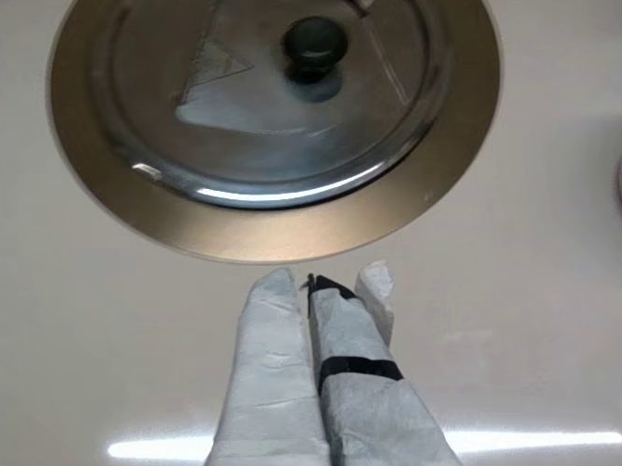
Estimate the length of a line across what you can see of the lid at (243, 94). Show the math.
Physical size: about 23.1 cm
Endpoints: (95, 94), (445, 94)
Apparent size = 445 - 95 = 350 px
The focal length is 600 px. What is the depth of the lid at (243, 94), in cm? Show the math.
Distance = focal length * physical size / apparent size = 600 * 23.1 / 350 = 39.6 cm
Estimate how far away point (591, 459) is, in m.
0.313
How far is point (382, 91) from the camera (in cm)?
38.6
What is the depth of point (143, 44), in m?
0.414
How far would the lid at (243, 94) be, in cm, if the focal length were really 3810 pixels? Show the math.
Distance = focal length * physical size / apparent size = 3810 * 23.1 / 350 = 251.5 cm
